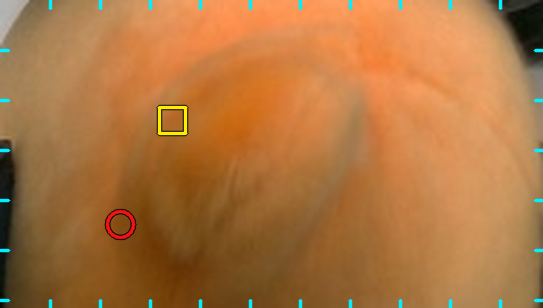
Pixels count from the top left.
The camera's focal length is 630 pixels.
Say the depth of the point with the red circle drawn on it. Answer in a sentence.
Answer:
It's 77 millimeters away.
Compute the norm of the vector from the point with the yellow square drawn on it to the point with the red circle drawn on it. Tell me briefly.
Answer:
Straight line: 15 millimeters.
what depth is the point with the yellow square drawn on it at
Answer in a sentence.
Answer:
I'd estimate 74 millimeters.
